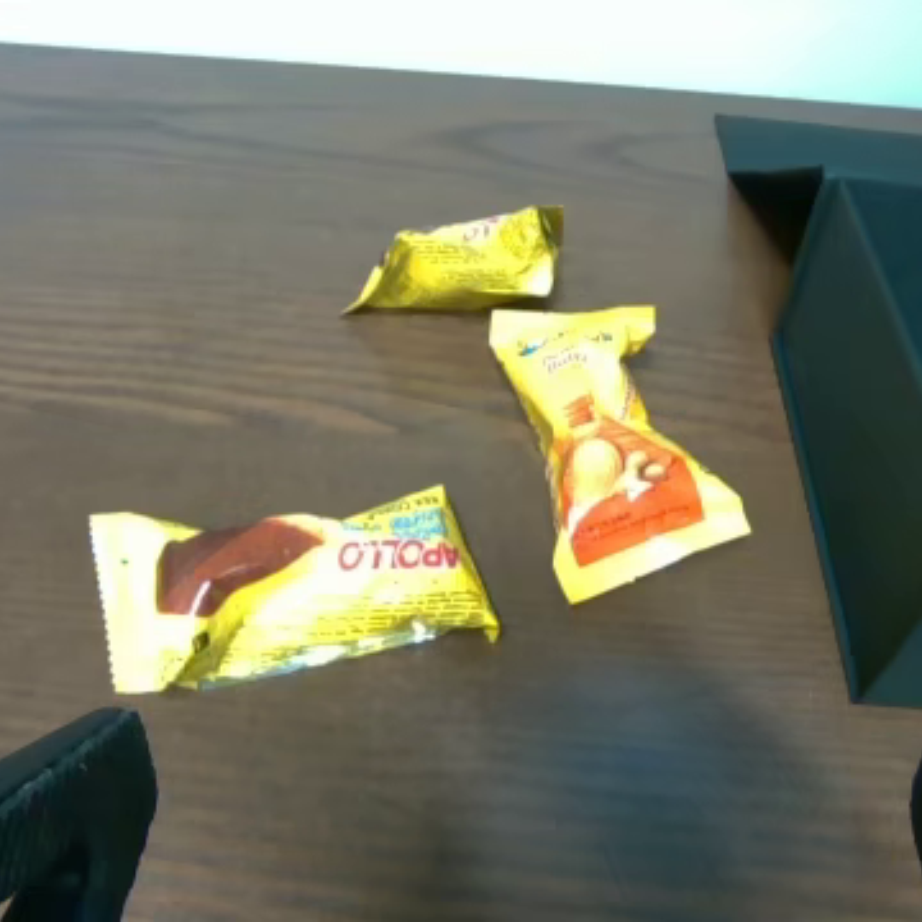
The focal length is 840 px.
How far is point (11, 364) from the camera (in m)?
0.332
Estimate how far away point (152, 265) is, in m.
0.385
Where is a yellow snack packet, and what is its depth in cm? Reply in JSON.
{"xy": [480, 265], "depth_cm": 35.9}
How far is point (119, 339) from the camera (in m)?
0.347
